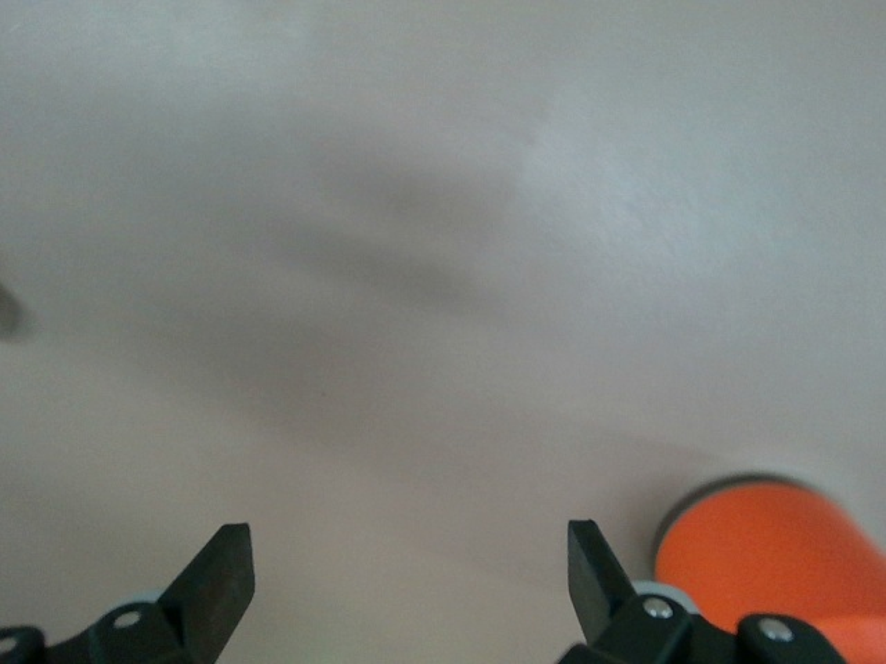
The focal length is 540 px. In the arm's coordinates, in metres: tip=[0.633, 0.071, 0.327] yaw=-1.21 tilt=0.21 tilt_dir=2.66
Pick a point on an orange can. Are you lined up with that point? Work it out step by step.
Orange can: pixel (752, 545)
Going straight down, the gripper lands at: (489, 307)
Offset right in the picture ≈ 0.213 m
Offset up in the picture ≈ -0.166 m
Picture right, in the arm's axes = (cos(yaw), sin(yaw)) = (cos(-1.21), sin(-1.21)) = (0.353, -0.936)
Picture up, in the arm's axes = (-sin(yaw), cos(yaw)) = (0.936, 0.353)
Move = offset right · picture right + offset up · picture up = 0.213 · (0.353, -0.936) + (-0.166) · (0.936, 0.353) = (-0.080, -0.258) m
Target = tip + move = (0.633, 0.071) + (-0.080, -0.258) = (0.553, -0.187) m
Length of the move = √((-0.080)² + (-0.258)²) = 0.270 m
Lined up (within 0.02 m)? 0.270 ≥ 0.02, so no
